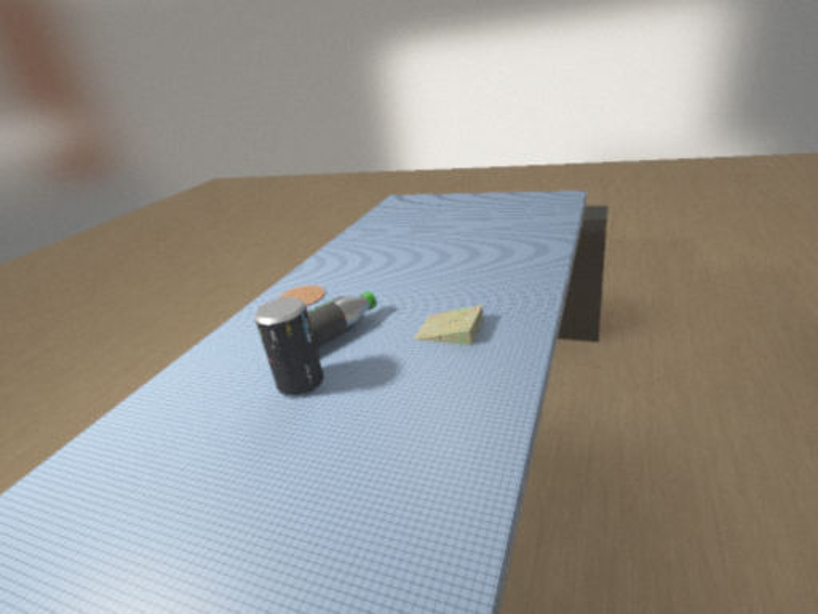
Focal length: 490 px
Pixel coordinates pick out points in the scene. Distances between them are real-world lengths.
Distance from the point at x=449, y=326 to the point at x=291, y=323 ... 9.6 inches
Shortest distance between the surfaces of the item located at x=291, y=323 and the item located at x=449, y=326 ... 5.8 inches
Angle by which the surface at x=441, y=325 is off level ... 16 deg
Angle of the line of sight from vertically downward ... 62 deg
